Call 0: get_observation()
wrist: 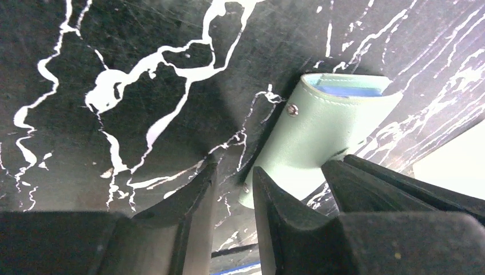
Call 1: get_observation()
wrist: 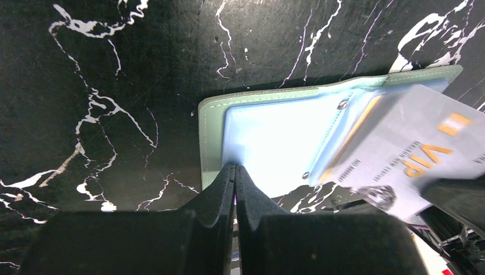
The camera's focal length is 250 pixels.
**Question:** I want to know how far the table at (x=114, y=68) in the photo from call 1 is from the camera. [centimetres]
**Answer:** 8.7

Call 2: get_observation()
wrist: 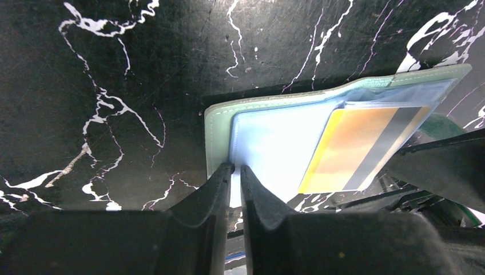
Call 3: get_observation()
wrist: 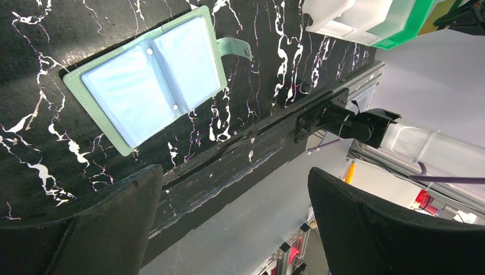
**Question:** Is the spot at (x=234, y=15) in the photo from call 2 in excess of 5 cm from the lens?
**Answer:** yes

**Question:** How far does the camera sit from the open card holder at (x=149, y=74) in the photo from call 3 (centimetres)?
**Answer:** 25.1

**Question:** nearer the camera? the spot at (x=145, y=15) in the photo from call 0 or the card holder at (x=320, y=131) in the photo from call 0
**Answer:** spot at (x=145, y=15) in the photo from call 0

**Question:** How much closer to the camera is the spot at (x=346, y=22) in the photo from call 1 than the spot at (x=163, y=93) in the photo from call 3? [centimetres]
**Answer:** 17.1

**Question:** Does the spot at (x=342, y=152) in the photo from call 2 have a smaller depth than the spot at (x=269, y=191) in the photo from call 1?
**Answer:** yes

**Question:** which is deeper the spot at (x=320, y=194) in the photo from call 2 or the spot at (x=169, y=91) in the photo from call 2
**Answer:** spot at (x=320, y=194) in the photo from call 2

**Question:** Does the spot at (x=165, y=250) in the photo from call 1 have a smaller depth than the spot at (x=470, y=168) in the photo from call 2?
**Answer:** yes

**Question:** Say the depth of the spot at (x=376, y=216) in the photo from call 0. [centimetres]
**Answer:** 3.4

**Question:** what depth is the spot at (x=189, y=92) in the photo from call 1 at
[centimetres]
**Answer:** 10.4

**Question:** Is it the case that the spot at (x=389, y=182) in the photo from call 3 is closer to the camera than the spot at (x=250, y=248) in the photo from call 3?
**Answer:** no

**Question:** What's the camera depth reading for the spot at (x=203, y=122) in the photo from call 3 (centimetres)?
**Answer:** 34.0

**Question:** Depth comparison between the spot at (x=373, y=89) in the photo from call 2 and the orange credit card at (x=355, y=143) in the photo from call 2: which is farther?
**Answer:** orange credit card at (x=355, y=143) in the photo from call 2

